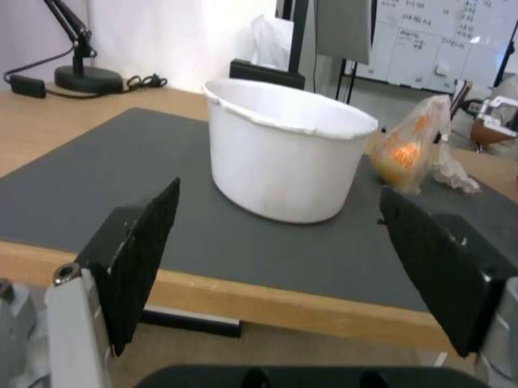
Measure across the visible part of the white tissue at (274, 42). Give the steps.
Real span ≈ 10.1 cm
Endpoints: (253, 40), (290, 45)
Apparent span = sqrt((290 - 253)^2 + (45 - 40)^2) = 37 px
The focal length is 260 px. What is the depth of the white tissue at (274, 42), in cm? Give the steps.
Distance from the camera = focal length * real span / apparent span = 260 * 10.1 / 37 = 71.0 cm
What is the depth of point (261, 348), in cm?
114.3
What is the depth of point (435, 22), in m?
2.563
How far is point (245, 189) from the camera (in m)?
0.309
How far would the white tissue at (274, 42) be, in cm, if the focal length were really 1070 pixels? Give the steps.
Distance from the camera = focal length * real span / apparent span = 1070 * 10.1 / 37 = 292.1 cm
